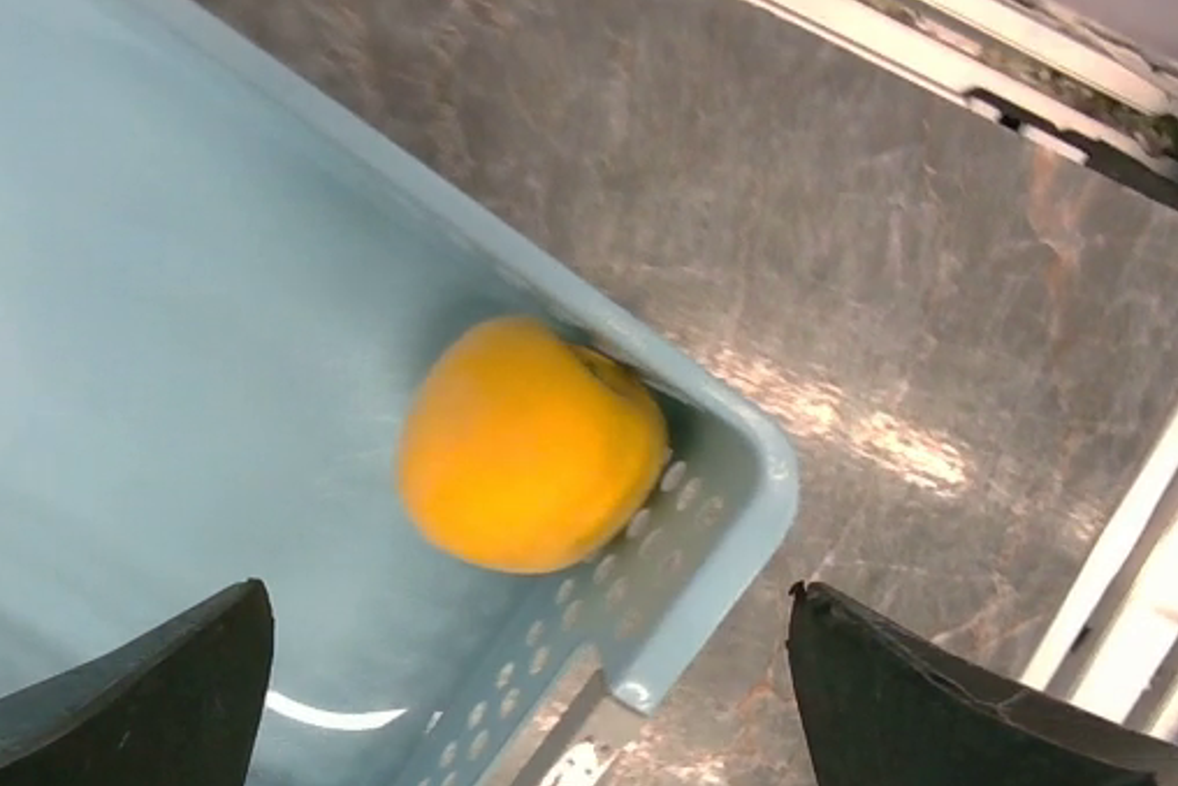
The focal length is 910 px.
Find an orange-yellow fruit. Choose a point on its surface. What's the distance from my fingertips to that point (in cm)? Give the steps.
Where the fingertips would meet: at (526, 594), depth ≈ 14.9 cm
Orange-yellow fruit: at (527, 441), depth ≈ 19.9 cm
Forward = object depth - fingertip depth = 19.9 - 14.9 = 5.0 cm
Right of the fingertips ≈ 0.0 cm
Down from the fingertips ≈ -2.8 cm
Total distance = √(forward² + right² + down²) = √(5.0² + 0.0² + (-2.8)²) = 5.7 cm
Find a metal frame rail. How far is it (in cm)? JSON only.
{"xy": [1167, 534], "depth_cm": 27.2}
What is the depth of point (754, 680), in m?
0.281
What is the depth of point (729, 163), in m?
0.244
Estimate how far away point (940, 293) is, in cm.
25.4
